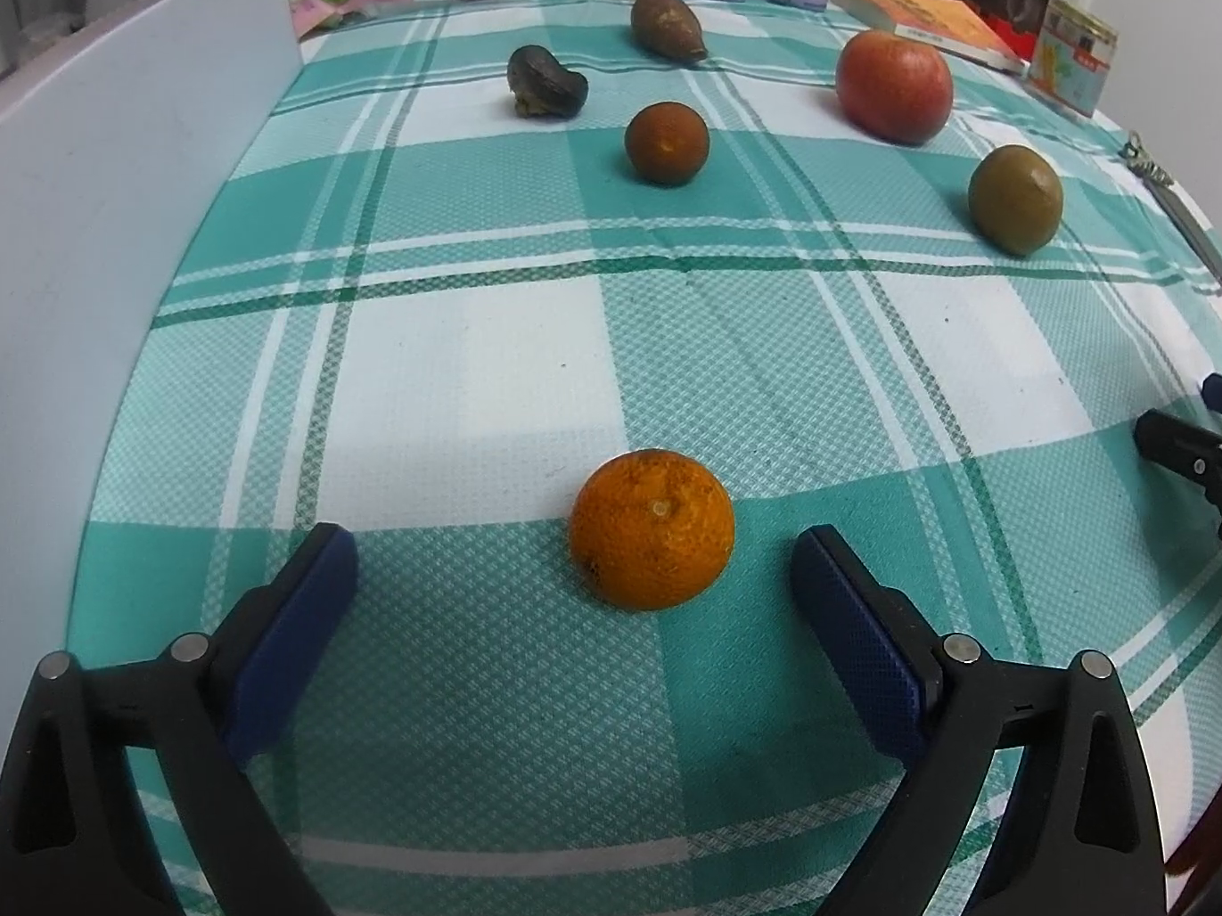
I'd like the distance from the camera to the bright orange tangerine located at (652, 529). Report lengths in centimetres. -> Depth: 9.4 centimetres.
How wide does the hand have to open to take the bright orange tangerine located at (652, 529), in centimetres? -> Best guess: 3.2 centimetres.
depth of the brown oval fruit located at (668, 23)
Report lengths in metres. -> The brown oval fruit located at (668, 23) sits about 0.271 metres away.
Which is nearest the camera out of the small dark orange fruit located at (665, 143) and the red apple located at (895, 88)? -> Looks like the small dark orange fruit.
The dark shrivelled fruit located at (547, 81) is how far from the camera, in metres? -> Its depth is about 0.214 metres.
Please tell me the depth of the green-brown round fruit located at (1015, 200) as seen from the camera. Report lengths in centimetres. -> Roughly 16.6 centimetres.
